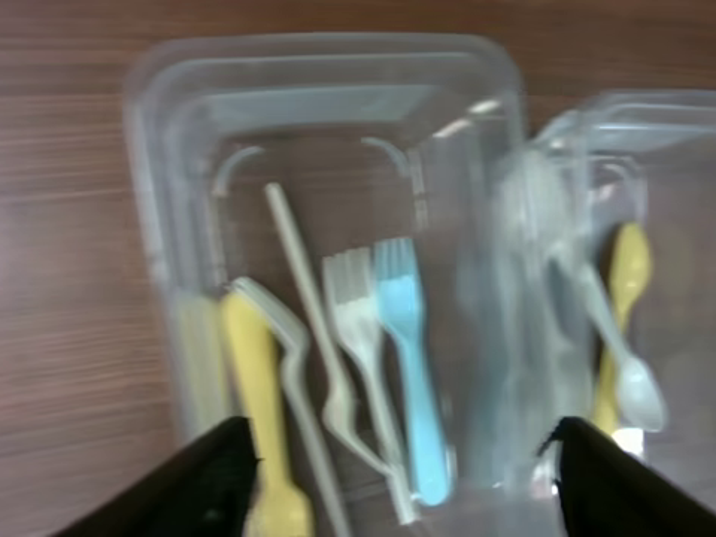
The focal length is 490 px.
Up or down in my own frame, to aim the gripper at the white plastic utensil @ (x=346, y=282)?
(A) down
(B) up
A

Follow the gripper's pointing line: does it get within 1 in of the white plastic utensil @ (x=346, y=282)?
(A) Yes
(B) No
B

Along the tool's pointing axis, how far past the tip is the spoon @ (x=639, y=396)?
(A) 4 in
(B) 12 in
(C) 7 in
C

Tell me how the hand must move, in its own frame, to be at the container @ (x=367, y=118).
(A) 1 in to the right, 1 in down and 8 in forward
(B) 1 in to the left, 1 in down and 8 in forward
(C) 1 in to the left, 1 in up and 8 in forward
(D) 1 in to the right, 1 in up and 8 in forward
C

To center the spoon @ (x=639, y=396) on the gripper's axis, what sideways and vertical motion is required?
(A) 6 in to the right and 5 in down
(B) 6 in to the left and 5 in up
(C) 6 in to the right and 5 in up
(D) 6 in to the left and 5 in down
A

